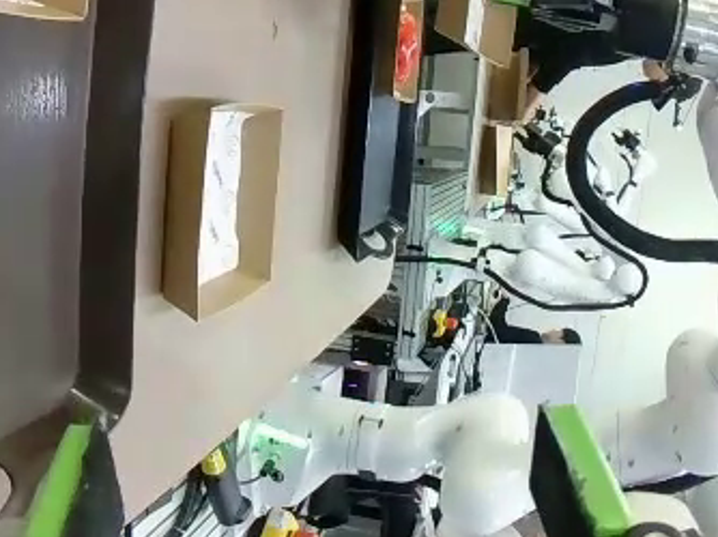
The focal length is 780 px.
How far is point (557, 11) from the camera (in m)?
0.678
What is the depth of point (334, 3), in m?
0.830
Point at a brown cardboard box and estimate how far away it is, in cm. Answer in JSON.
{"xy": [188, 282], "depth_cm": 51.6}
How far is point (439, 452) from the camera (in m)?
1.091
